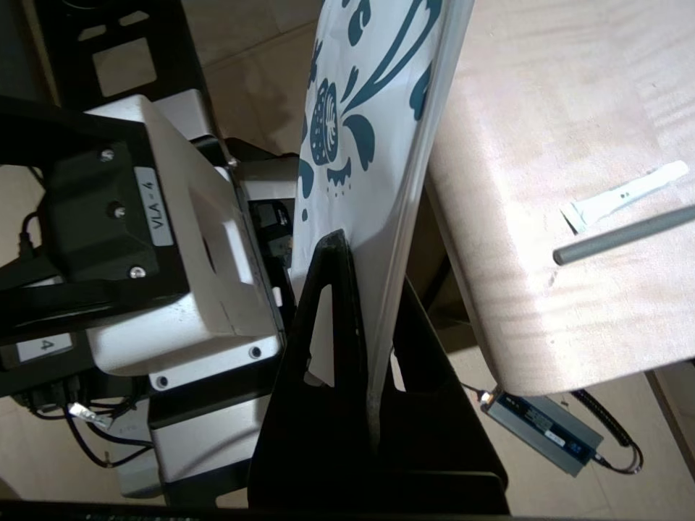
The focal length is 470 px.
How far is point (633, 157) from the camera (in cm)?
29.3
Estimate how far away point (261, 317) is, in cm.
41.2
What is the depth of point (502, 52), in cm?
30.9
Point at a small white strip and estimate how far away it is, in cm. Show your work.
Pixel: (625, 194)
Endpoints: (566, 222), (685, 163)
Span in the image = √((685 − 566)² + (222 − 163)²) = 133 px
Real span ≈ 7.6 cm
Depth = focal length × real span / span in the image = 470 × 7.6 / 133 = 26.9 cm
